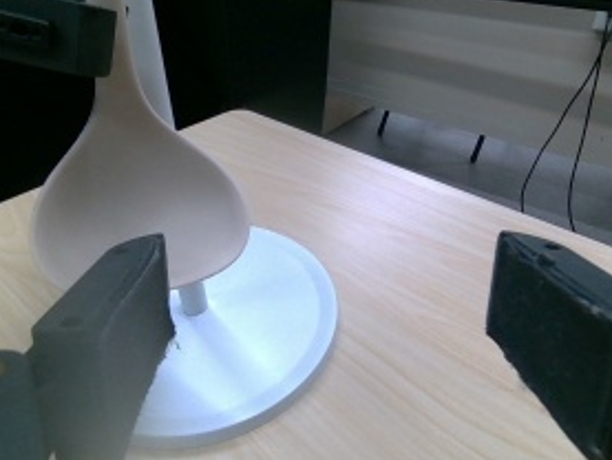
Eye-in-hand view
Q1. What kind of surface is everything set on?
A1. It is a table with a light wood-grain top.

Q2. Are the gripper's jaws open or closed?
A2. Wide open

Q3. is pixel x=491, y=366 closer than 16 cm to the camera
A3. Nope

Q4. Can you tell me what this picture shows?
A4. A beige, spoon-like utensil is in front of a stand with a round white base on a light wooden table, with dark gripper jaws in the foreground.

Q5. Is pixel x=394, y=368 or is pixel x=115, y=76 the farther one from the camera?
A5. pixel x=394, y=368

